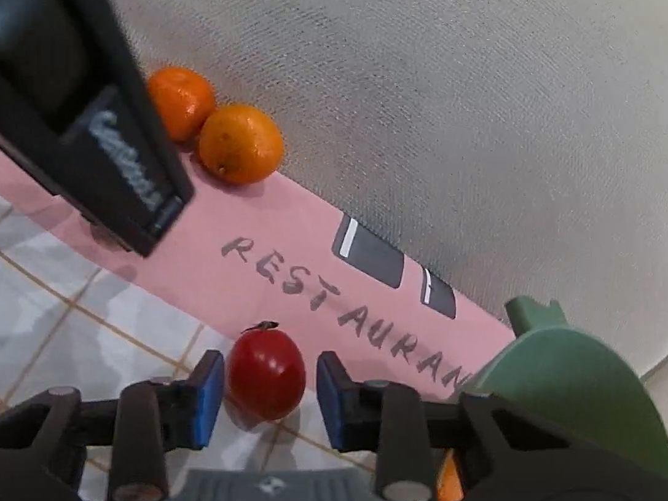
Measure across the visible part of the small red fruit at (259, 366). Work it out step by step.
Actual size ≈ 3.5 cm
Endpoints: (242, 332), (285, 417)
Apparent size = sqrt((285 - 242)^2 + (417 - 332)^2) = 95 px
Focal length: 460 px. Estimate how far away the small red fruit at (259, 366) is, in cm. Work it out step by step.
Distance from the camera = focal length * actual size / apparent size = 460 * 3.5 / 95 = 16.9 cm
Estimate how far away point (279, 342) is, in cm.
16.3
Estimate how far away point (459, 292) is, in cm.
27.5
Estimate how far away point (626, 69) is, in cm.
19.7
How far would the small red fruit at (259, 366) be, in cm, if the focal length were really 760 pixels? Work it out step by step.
Distance from the camera = focal length * actual size / apparent size = 760 * 3.5 / 95 = 28.0 cm
